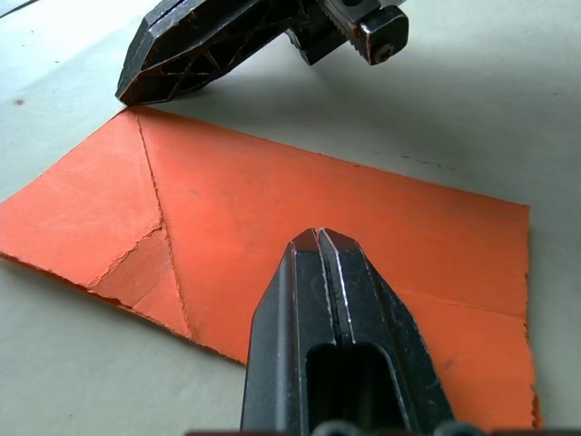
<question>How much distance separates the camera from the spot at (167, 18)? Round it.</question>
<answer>12cm</answer>
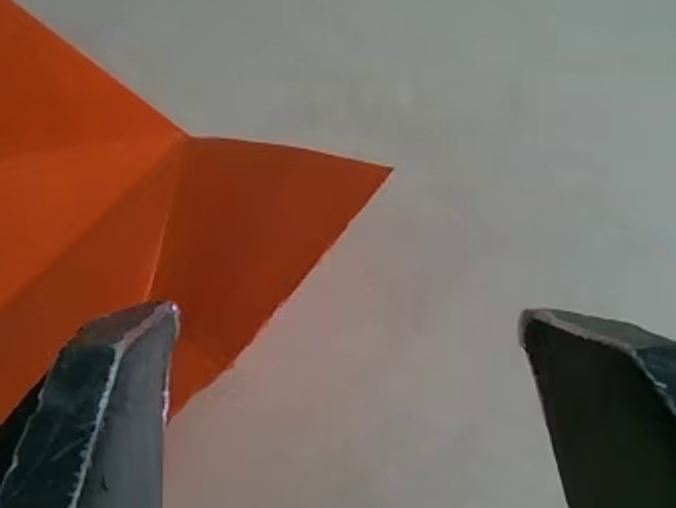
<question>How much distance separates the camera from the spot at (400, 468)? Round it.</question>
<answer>14cm</answer>
